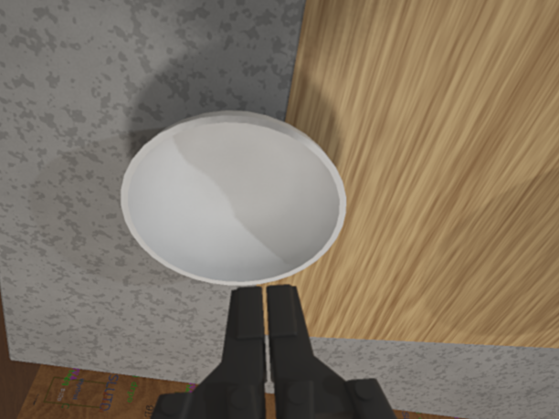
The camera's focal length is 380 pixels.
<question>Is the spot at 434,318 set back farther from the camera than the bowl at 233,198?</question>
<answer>Yep.</answer>
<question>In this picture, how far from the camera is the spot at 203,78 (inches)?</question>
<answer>Somewhere near 6.7 inches.</answer>
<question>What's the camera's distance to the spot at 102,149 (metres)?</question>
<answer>Roughly 0.192 metres from the viewpoint.</answer>
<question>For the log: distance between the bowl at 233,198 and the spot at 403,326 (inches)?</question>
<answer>Looks like 7.4 inches.</answer>
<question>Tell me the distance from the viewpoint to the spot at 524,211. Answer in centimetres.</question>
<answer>Roughly 23.1 centimetres from the viewpoint.</answer>
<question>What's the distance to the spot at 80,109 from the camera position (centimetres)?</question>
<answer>17.8 centimetres or so.</answer>
